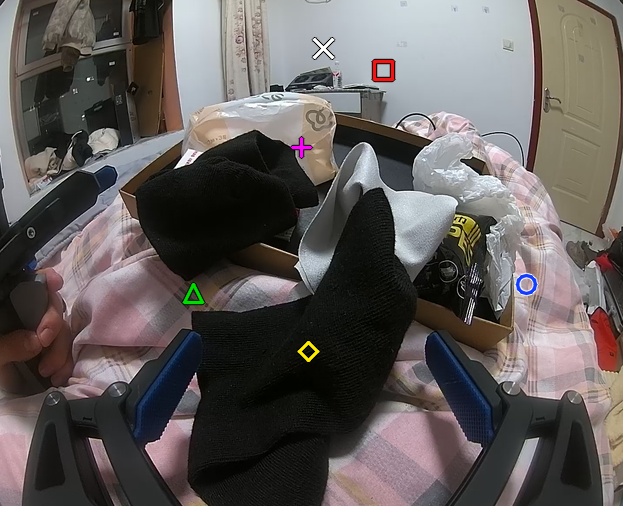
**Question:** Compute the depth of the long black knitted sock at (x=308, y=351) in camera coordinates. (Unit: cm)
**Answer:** 8.8 cm.

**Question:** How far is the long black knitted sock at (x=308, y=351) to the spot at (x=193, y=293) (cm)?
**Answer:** 8.9 cm.

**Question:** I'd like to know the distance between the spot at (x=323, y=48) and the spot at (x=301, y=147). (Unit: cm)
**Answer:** 231.4 cm.

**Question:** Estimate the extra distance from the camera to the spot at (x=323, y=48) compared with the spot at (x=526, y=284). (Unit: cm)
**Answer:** 162.3 cm.

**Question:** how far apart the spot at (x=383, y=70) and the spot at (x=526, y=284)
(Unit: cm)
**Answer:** 214.9 cm.

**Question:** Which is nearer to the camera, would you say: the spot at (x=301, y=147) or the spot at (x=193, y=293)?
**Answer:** The spot at (x=193, y=293).

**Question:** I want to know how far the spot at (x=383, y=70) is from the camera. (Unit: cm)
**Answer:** 171.7 cm.

